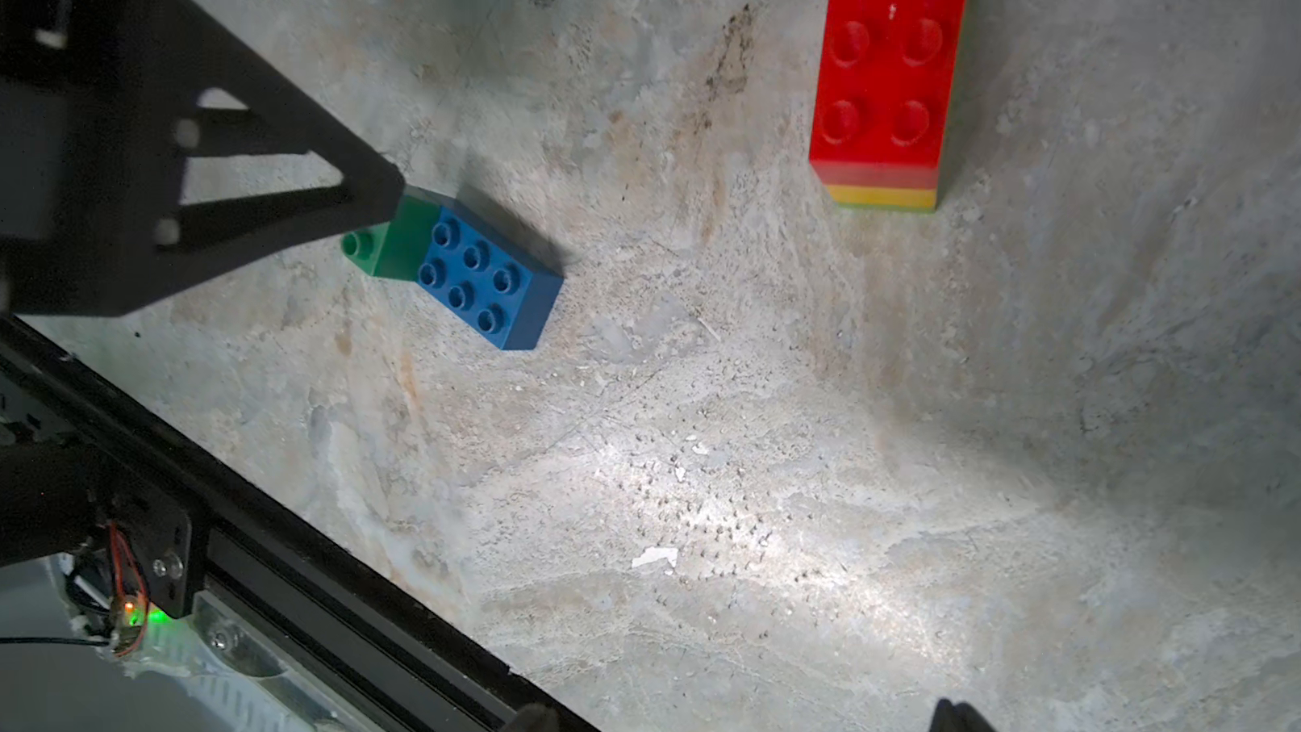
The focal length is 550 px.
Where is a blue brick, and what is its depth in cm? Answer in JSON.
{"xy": [479, 274], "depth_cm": 20.4}
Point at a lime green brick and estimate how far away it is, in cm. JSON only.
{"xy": [388, 251], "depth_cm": 19.7}
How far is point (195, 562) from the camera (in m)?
0.307
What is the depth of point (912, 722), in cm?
19.9
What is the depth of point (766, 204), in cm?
18.7
